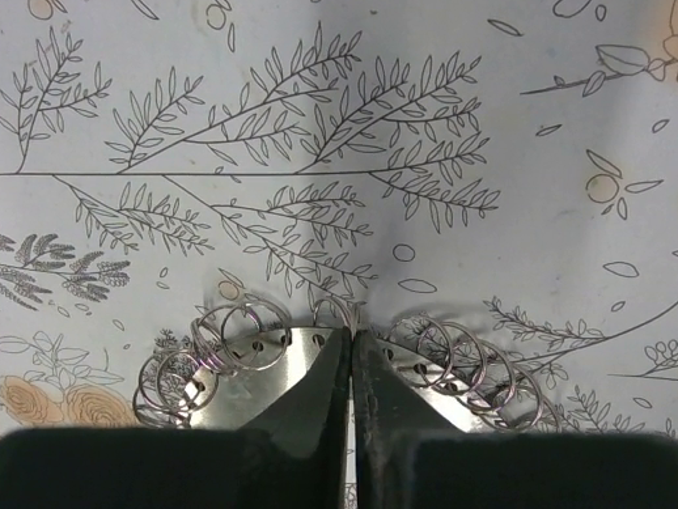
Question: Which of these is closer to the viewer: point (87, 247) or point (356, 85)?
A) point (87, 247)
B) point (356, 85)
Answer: B) point (356, 85)

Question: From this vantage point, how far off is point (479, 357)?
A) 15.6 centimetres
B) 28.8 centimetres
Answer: A) 15.6 centimetres

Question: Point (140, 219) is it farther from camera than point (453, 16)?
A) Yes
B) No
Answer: A) Yes

